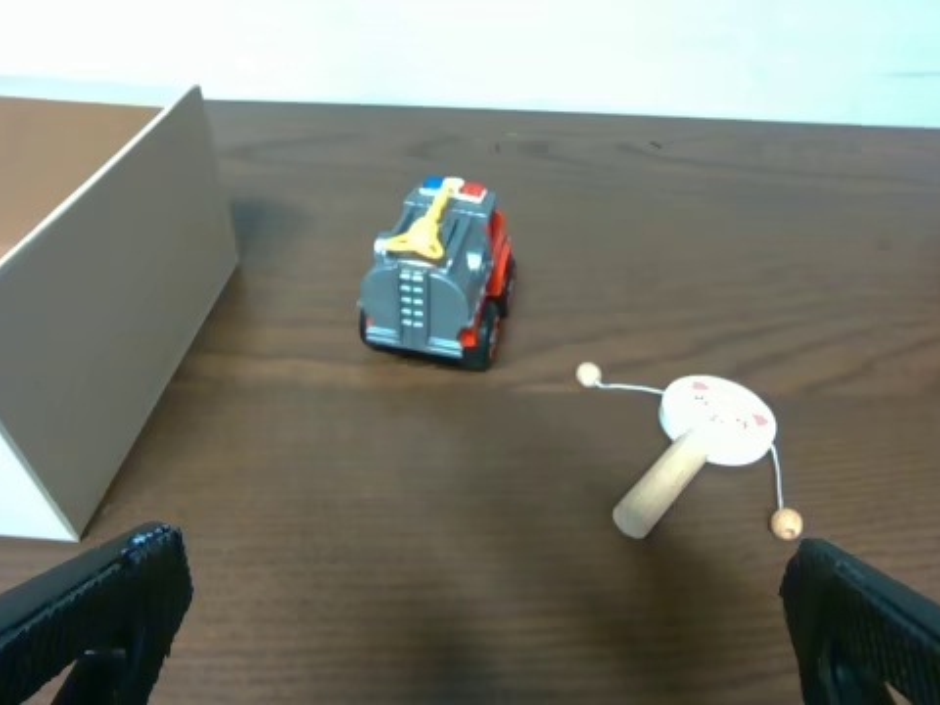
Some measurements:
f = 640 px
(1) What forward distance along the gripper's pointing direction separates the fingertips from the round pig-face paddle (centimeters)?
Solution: about 17 centimeters
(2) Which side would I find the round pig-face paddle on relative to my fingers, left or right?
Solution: right
